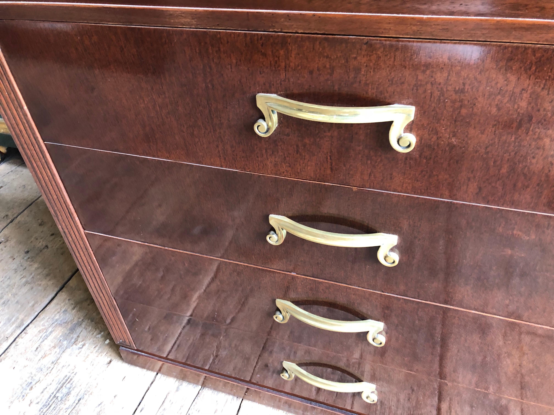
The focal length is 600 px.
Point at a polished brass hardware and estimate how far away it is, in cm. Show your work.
Position in the image: (338, 116)
Opposite edges: (258, 107), (411, 120)
Size in the image = √((411 - 258)² + (120 - 107)²) = 154 px
Real size ≈ 16.0 cm
Distance = focal length · real size / size in the image = 600 · 16.0 / 154 = 62.3 cm
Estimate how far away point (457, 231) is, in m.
0.683
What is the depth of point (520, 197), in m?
0.632
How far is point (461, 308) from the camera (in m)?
0.757
